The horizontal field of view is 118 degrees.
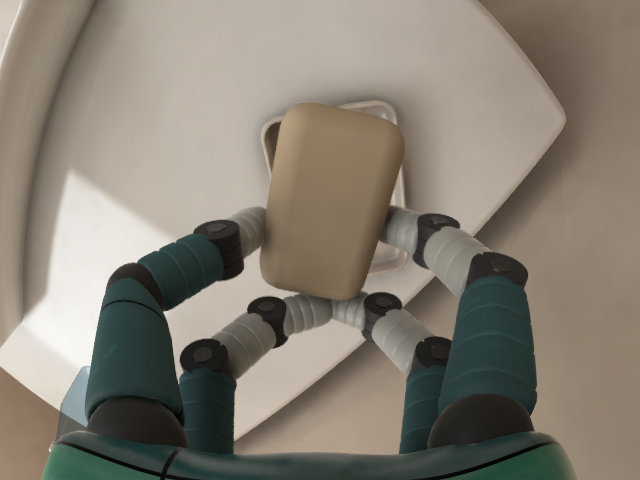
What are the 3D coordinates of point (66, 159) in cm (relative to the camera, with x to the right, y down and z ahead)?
(-22.3, -7.1, 20.4)

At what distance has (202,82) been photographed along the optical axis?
18.8 cm

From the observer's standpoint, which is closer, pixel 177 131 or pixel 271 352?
pixel 177 131

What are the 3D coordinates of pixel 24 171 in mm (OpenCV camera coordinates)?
(-271, -63, 190)

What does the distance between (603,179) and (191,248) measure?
323 mm

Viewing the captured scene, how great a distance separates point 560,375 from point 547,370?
0.041ft

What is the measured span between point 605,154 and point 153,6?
1.335 ft

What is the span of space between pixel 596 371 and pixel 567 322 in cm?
4.9

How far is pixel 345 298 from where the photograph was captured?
12.4cm

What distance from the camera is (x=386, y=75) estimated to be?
190 millimetres

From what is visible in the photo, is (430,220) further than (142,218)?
No

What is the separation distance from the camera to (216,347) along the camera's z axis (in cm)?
10.0

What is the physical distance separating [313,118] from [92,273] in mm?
292

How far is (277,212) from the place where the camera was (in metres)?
0.108

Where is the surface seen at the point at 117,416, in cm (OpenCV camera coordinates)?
(-3.2, 2.8, 3.7)

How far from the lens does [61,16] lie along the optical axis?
12.5cm

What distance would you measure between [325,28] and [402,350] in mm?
195

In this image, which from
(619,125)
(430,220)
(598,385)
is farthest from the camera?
(619,125)

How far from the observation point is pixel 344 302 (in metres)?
0.129

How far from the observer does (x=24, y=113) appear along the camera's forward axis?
0.499ft

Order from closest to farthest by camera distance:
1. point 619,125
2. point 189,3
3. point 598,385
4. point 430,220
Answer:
point 430,220
point 598,385
point 189,3
point 619,125

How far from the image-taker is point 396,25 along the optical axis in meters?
0.173

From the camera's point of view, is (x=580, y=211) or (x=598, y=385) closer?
(x=598, y=385)
